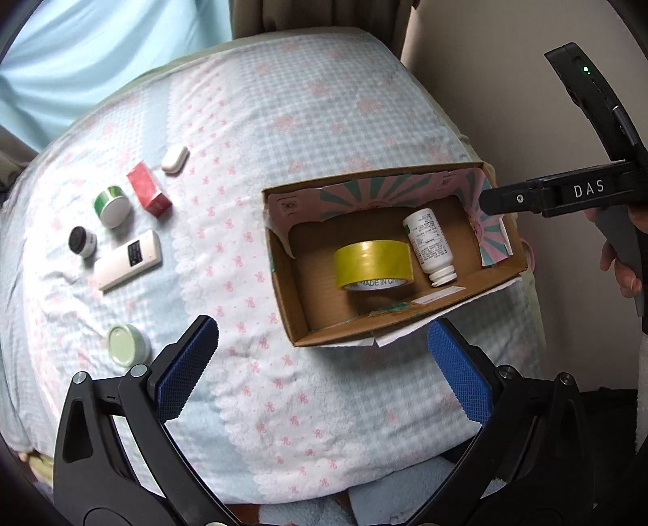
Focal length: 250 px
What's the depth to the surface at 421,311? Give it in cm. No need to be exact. About 24 cm from the camera.
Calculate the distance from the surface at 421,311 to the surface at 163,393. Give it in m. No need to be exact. My estimate is 0.24 m.
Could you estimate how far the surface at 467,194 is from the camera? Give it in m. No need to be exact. Approximately 0.35 m.
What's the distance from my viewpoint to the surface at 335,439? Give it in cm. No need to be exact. Close to 28 cm.
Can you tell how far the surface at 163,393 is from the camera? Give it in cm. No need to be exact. Its depth is about 6 cm.
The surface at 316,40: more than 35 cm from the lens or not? yes
